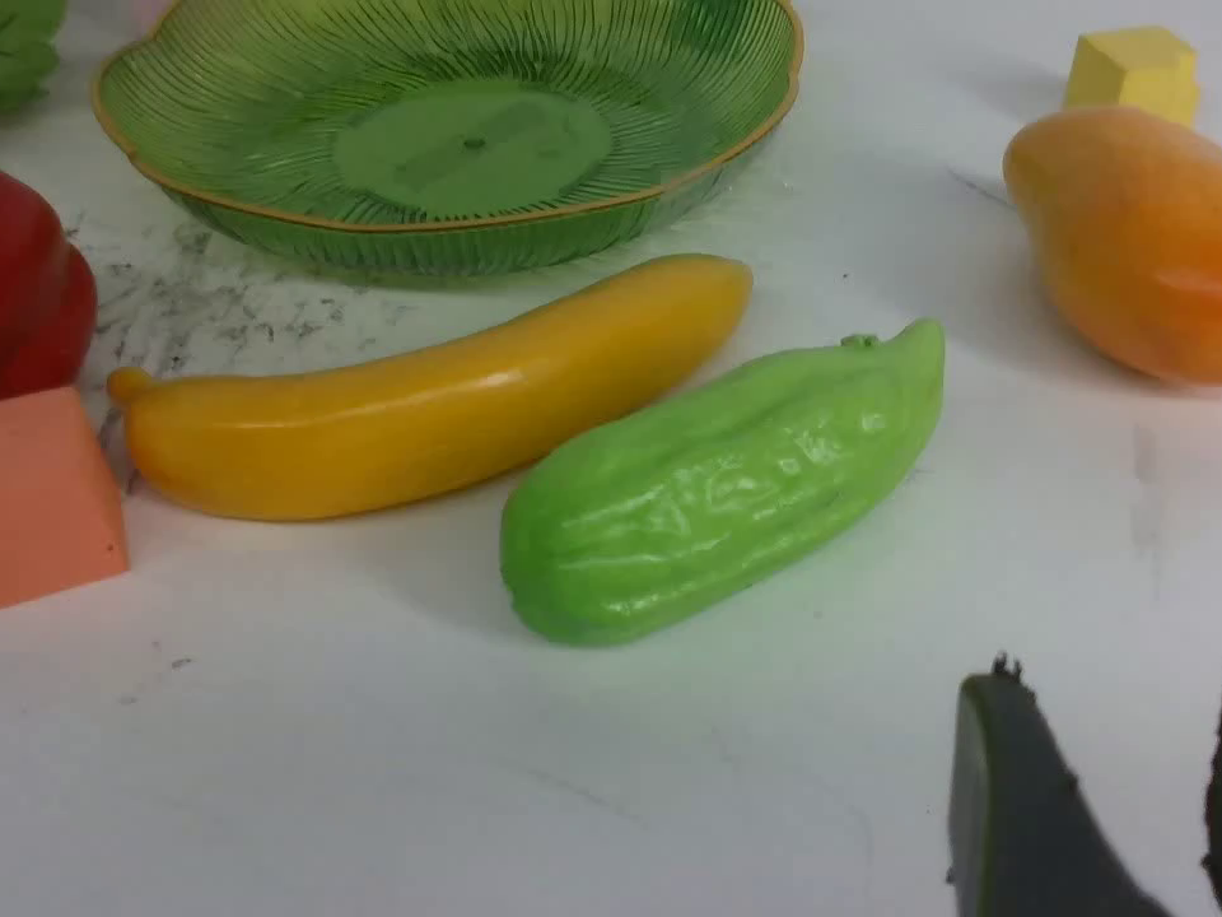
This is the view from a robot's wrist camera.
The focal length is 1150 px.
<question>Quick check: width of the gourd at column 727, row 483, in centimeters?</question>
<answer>4.6</answer>
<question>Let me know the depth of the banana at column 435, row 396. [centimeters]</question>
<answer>28.6</answer>
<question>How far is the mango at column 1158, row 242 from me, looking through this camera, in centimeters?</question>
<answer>30.6</answer>
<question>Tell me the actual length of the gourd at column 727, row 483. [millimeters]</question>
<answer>117</answer>
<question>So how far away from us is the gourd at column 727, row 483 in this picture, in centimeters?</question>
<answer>25.0</answer>
